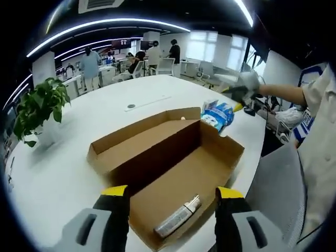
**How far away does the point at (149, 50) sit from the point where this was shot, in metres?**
2.189 m.

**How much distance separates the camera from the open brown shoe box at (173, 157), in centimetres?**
30.1 cm.

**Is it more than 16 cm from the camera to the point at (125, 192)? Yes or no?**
No.

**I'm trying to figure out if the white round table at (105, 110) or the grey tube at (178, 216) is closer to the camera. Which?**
The grey tube.

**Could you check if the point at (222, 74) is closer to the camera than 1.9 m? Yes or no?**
No.

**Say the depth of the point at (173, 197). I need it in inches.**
8.9 in.

